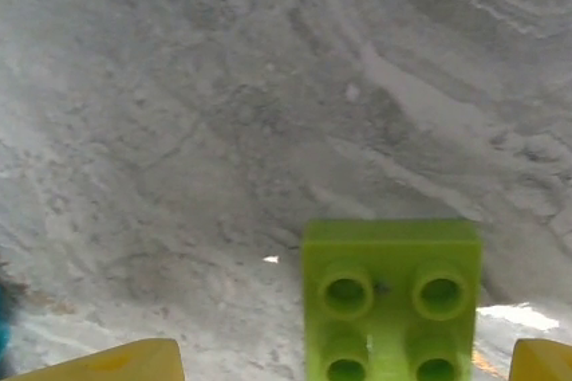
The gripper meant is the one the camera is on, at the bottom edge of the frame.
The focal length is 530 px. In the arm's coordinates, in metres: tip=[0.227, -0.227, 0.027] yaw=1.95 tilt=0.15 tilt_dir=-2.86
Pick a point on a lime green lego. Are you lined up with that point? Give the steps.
Lime green lego: at (389, 283)
Going straight down, the gripper lands at: (344, 354)
Gap right in the image: about 0.008 m
Gap up in the image: about 0.014 m
Image right, in the arm's axes = (cos(yaw), sin(yaw)) = (cos(1.95), sin(1.95)) = (-0.370, 0.929)
Image up, in the arm's axes = (-sin(yaw), cos(yaw)) = (-0.929, -0.370)
Move = gap right * image right + gap up * image up = 0.008 * (-0.370, 0.929) + 0.014 * (-0.929, -0.370) = (-0.016, 0.002) m
Goal = tip + move = (0.227, -0.227) + (-0.016, 0.002) = (0.211, -0.225) m
Length of the move = sqrt((-0.016)^2 + 0.002^2) = 0.016 m
Lined up (within 0.02 m)? 0.016 < 0.02, so yes
